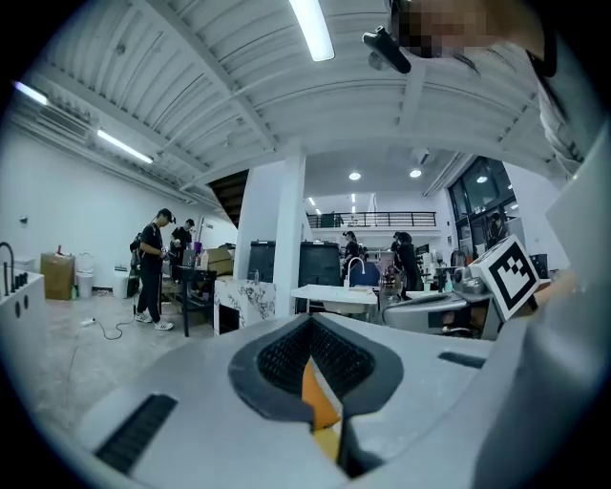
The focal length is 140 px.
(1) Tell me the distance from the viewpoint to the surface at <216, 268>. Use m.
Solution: 2.01
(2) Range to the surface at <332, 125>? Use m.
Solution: 1.68
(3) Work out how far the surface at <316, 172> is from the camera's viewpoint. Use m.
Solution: 6.39
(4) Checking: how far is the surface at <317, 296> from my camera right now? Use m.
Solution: 1.12
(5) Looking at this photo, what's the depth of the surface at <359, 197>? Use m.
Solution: 7.58
